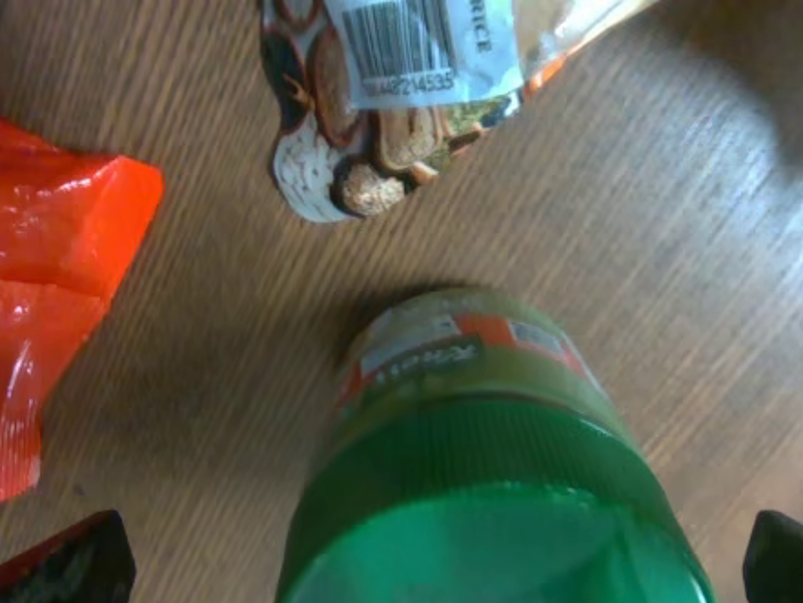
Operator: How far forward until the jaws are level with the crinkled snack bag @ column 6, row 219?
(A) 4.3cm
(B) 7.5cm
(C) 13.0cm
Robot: A
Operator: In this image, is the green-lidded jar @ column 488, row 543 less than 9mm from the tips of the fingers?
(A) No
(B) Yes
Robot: A
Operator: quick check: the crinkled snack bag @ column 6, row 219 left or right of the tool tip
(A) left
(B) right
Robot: A
